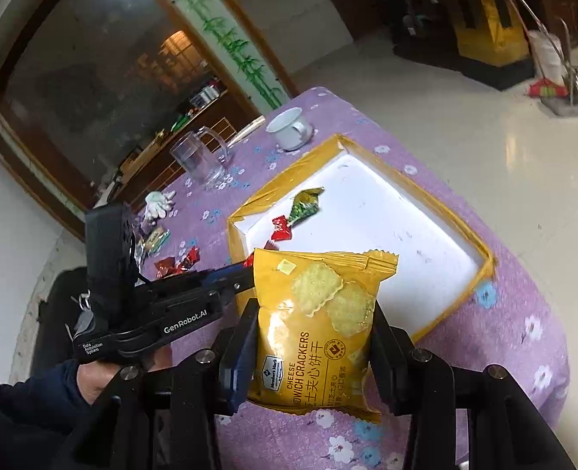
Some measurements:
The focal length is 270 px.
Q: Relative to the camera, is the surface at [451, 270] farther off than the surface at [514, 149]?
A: No.
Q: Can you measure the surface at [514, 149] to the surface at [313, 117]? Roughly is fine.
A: 1246 mm.
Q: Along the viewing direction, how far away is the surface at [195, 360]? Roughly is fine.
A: 81 mm.
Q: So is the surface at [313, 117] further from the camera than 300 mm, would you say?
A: Yes.
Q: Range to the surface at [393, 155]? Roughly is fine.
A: 353 mm.
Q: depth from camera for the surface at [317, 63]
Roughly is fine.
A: 3655 mm.
